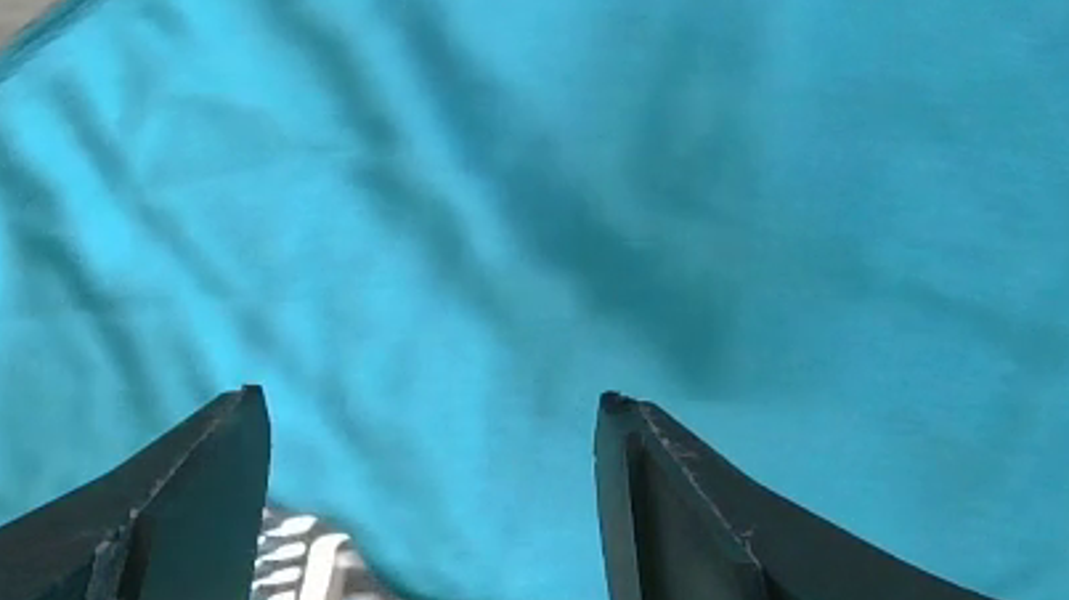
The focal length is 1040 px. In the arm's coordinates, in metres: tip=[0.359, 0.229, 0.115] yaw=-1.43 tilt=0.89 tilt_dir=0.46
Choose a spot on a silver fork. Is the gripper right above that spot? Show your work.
Silver fork: pixel (316, 577)
Spot straight below the gripper: (593, 367)
Gap right in the picture ≈ -0.073 m
Gap up in the picture ≈ -0.058 m
Picture right, in the arm's axes = (cos(yaw), sin(yaw)) = (cos(-1.43), sin(-1.43)) = (0.140, -0.990)
Picture up, in the arm's axes = (-sin(yaw), cos(yaw)) = (0.990, 0.140)
Move = gap right · picture right + gap up · picture up = -0.073 · (0.140, -0.990) + (-0.058) · (0.990, 0.140) = (-0.068, 0.064) m
New position = tip + move = (0.359, 0.229) + (-0.068, 0.064) = (0.291, 0.293) m
Length of the move = √((-0.068)² + 0.064²) = 0.093 m
Lined up (within 0.02 m)? 0.093 ≥ 0.02, so no
